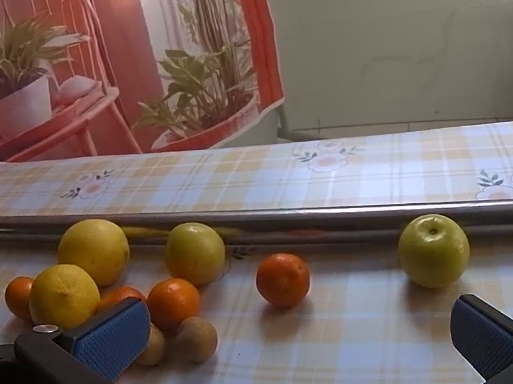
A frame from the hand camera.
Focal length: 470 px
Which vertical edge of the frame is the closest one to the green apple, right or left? Right
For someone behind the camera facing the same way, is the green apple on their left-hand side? No
